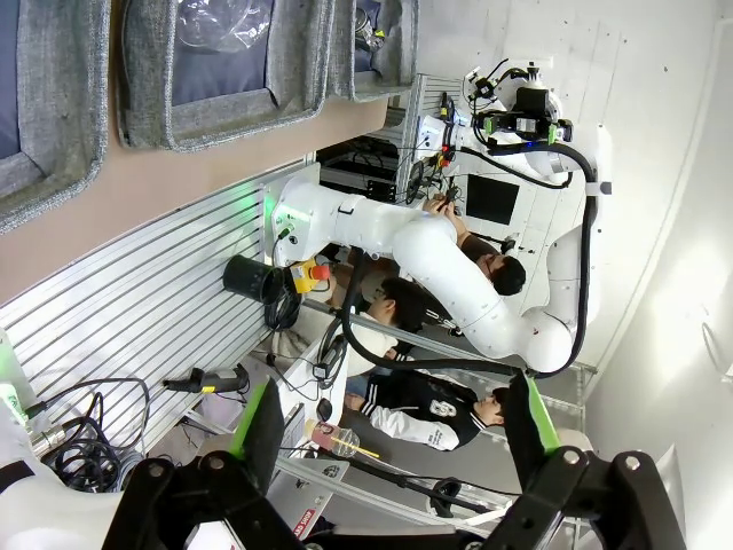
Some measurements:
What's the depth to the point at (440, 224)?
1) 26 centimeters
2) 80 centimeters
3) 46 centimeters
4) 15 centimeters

2

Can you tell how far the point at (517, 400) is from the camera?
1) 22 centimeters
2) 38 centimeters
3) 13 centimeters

3

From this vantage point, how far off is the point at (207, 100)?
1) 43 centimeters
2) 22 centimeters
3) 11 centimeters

1

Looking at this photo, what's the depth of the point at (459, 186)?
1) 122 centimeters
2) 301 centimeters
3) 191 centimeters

2

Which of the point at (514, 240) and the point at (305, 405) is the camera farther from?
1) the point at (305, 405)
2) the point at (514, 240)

2

